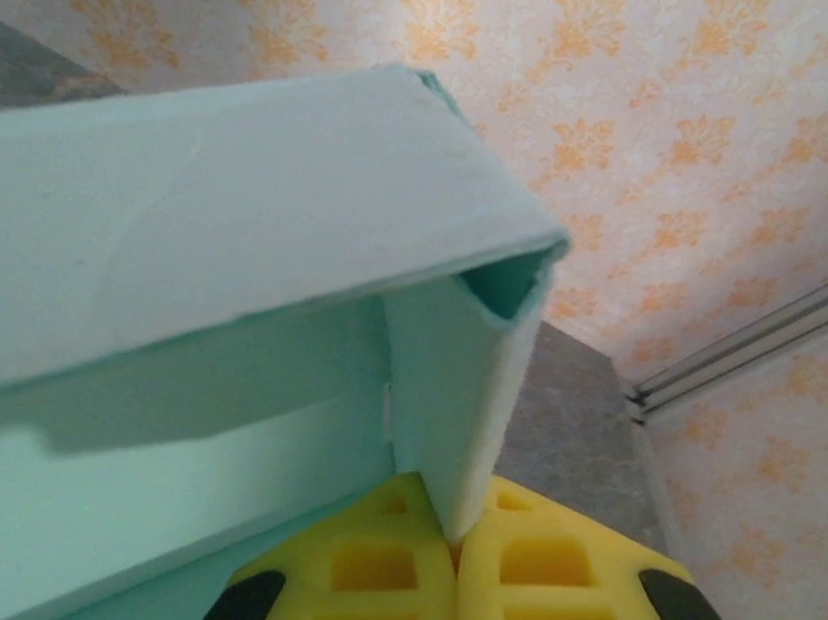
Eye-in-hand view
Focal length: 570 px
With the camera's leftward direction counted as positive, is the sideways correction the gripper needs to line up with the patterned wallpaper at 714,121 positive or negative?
negative
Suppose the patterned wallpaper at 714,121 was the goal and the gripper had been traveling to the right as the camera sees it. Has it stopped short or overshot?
stopped short
